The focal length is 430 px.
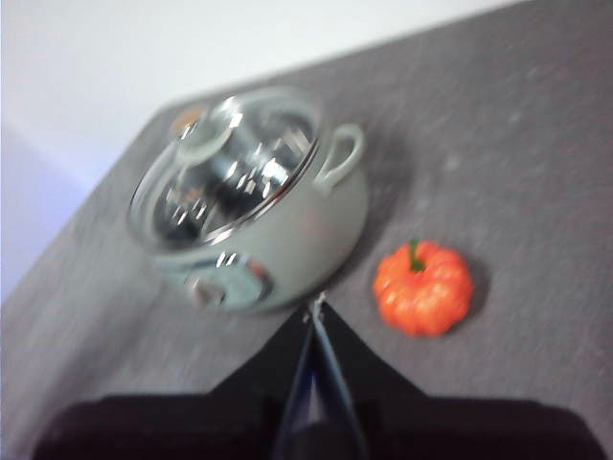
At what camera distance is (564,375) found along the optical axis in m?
0.31

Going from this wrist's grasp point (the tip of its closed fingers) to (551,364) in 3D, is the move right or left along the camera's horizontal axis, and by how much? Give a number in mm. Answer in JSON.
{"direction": "right", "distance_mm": 175}

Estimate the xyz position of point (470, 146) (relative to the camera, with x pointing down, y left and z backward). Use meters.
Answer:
(-0.095, -0.180, -0.499)

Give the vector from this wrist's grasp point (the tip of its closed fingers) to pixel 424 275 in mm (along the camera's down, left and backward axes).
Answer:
(13, -91, -223)

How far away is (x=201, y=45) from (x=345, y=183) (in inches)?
25.46

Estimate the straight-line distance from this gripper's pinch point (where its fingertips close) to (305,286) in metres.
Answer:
0.30

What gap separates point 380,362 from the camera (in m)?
0.09

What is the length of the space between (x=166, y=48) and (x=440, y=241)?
0.78 meters

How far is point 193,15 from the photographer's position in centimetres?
84.8

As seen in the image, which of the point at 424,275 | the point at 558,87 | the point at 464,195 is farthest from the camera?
the point at 558,87

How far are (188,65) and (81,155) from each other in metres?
0.41

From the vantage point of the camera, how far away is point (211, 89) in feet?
3.29

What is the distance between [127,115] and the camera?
114.0 cm

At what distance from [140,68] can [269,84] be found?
0.35 metres

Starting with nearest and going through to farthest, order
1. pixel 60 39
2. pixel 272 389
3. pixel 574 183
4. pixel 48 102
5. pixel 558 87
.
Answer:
pixel 272 389 → pixel 574 183 → pixel 558 87 → pixel 60 39 → pixel 48 102

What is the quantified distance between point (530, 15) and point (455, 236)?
1.267ft

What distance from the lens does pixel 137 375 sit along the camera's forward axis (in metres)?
0.51

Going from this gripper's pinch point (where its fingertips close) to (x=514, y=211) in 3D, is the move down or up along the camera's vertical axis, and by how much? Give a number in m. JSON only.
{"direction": "up", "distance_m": 0.042}

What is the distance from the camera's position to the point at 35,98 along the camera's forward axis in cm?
111.7

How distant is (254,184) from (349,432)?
50.9cm

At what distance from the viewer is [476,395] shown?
33.0 centimetres

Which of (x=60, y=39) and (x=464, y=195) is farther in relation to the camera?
(x=60, y=39)

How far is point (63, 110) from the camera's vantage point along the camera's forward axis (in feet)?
3.71

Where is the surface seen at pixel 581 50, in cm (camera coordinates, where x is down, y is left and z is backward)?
(-21.2, -31.8, -51.3)

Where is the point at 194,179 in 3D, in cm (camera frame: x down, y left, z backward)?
(-6.2, 15.0, -54.4)

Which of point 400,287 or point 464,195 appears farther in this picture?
point 464,195

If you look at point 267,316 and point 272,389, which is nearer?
point 272,389
